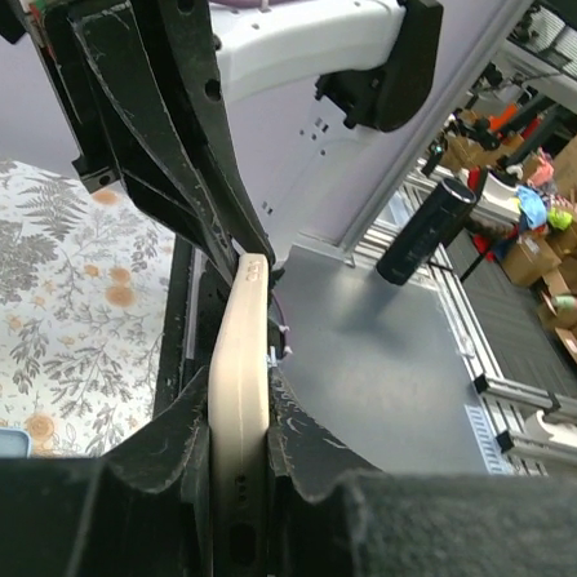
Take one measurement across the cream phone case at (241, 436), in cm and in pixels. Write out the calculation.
Actual size ≈ 1.0 cm
Opposite edges: (211, 436), (264, 437)
Size in the image = √((264 - 211)² + (437 - 436)²) = 53 px
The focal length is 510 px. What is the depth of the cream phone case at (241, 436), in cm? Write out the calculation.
Distance = focal length × actual size / size in the image = 510 × 1.0 / 53 = 9.6 cm
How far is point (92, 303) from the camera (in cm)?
65.3
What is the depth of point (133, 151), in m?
0.23
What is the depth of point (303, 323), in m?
0.79
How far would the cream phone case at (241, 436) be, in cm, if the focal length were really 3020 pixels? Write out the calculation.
Distance = focal length × actual size / size in the image = 3020 × 1.0 / 53 = 57.0 cm
